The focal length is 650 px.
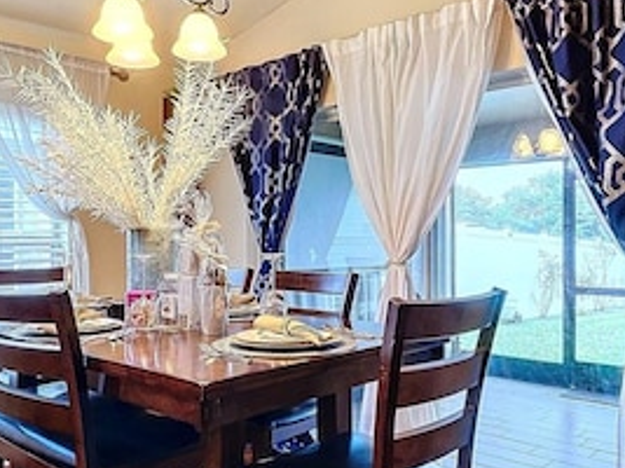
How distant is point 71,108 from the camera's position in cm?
186

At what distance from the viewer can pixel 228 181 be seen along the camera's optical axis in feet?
13.0

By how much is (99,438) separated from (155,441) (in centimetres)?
17

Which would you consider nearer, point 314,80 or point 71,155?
point 71,155

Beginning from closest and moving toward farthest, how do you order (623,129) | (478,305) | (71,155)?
(478,305) → (71,155) → (623,129)

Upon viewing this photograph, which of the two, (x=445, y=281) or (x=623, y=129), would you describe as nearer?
(x=623, y=129)

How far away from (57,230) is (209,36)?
201 centimetres

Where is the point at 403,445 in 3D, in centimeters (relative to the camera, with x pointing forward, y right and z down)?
(145, 20, 47)

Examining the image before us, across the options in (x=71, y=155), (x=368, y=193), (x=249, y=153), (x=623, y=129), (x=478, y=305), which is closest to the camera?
(x=478, y=305)

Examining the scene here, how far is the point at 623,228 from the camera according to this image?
7.54ft

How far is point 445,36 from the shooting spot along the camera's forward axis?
9.26 ft

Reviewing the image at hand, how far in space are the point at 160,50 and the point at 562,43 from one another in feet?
7.97

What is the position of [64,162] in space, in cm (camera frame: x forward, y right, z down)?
(192, -74, -21)

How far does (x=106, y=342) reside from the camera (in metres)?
1.92

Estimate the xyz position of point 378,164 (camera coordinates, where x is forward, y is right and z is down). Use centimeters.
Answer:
(309, 31, -33)

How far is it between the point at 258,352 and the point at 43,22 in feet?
8.68

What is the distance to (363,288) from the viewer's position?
380 cm

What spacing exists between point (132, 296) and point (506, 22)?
1.87 meters

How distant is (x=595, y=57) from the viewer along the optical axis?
2360 mm

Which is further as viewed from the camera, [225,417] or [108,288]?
[108,288]

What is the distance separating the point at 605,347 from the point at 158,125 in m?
3.00

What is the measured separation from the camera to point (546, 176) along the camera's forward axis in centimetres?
391

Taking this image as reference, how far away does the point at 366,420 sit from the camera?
118 inches
